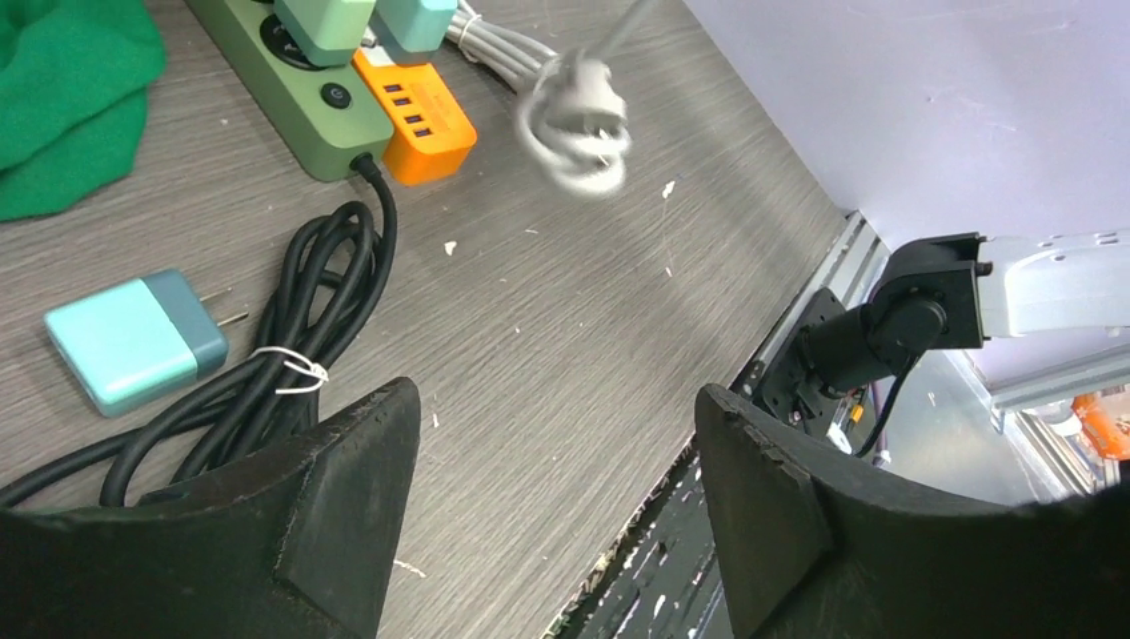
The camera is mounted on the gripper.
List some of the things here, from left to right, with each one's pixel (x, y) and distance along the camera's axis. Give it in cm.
green cloth: [75, 75]; 22.7 cm
teal power adapter: [135, 342]; 20.7 cm
coiled black cable: [241, 410]; 22.3 cm
green power strip: [328, 117]; 29.3 cm
orange USB hub: [433, 136]; 32.7 cm

